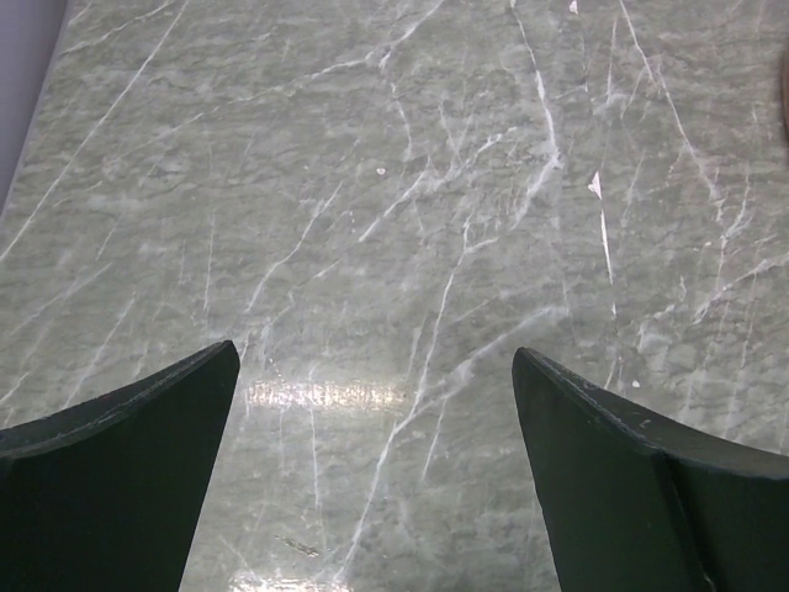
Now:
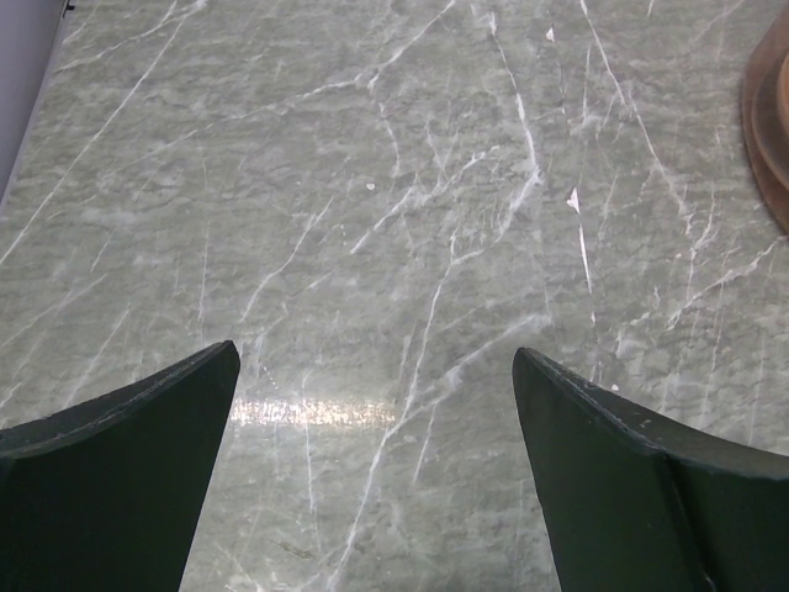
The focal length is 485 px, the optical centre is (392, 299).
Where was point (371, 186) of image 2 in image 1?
[382, 171]
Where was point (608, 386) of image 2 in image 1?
[627, 382]
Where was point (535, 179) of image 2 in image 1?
[554, 162]
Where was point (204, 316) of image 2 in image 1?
[209, 306]
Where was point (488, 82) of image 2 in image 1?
[506, 58]
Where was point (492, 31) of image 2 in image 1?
[511, 4]
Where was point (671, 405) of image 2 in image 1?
[695, 403]
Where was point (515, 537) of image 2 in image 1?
[527, 538]
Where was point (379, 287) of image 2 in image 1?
[388, 277]
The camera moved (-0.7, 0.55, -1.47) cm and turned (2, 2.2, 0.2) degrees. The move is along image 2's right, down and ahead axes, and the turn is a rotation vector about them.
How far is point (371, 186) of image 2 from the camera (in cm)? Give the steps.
Same point in image 1: (382, 171)
Lens distortion: small
Corrected for the turn = (382, 171) rotated by (-2, -2.2, -0.2) degrees = (363, 189)
Shift in x = 363 − 371 = -8 px, too small to triangulate
Estimated depth ≈ 42.5 cm
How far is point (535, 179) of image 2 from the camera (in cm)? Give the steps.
Same point in image 1: (554, 162)
Lens distortion: small
Corrected for the turn = (554, 162) rotated by (-2, -2.2, -0.2) degrees = (532, 181)
Shift in x = 532 − 535 = -3 px, too small to triangulate
Estimated depth ≈ 42.5 cm
